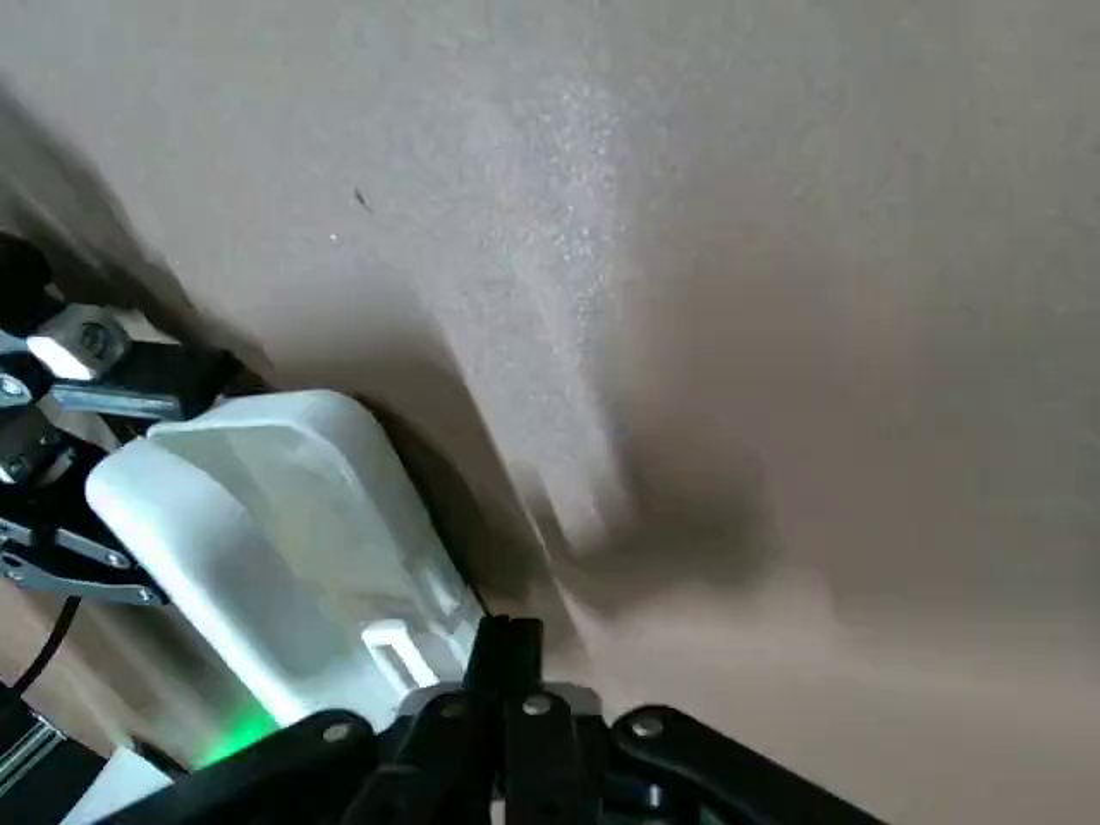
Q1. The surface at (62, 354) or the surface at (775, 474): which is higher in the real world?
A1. the surface at (62, 354)

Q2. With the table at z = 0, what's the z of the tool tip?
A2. ~0.016 meters

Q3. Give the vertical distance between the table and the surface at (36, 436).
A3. ~0.025 meters

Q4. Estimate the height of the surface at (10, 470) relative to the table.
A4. ~0.036 meters

